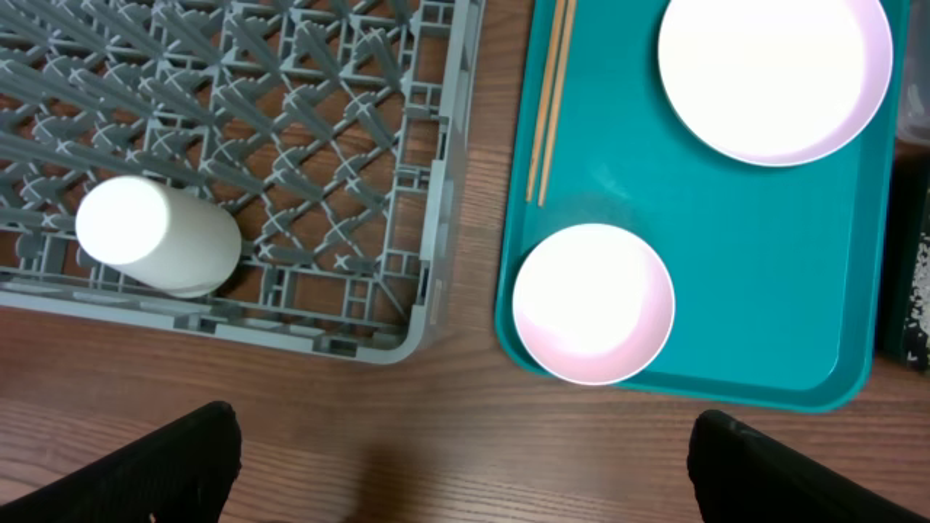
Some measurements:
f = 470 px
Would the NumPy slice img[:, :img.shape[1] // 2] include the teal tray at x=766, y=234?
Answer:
no
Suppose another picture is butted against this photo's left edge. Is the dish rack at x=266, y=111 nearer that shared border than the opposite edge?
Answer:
yes
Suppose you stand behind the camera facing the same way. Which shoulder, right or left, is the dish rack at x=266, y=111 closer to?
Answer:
left
